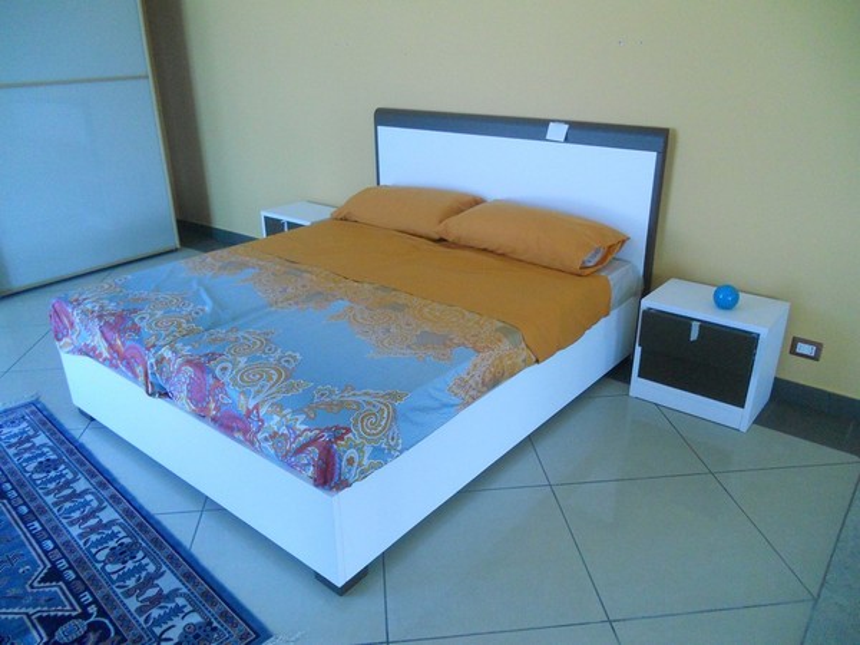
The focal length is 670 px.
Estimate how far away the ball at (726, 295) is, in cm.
278.2
